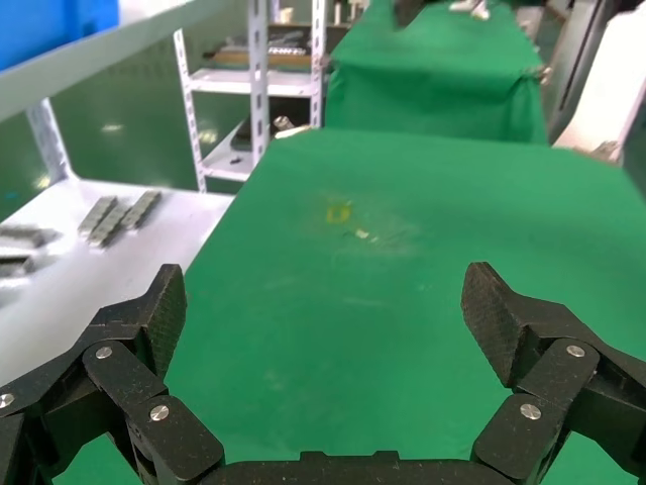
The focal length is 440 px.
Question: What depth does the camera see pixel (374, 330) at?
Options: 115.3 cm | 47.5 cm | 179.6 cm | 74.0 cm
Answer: 47.5 cm

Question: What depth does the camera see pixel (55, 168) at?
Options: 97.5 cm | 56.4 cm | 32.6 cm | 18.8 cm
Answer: 97.5 cm

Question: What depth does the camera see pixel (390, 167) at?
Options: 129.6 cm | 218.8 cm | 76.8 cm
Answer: 76.8 cm

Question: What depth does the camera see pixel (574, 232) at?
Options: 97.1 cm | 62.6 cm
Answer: 62.6 cm

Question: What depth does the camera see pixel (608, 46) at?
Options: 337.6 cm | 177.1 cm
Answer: 177.1 cm

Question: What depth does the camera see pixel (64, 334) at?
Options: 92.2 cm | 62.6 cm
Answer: 62.6 cm

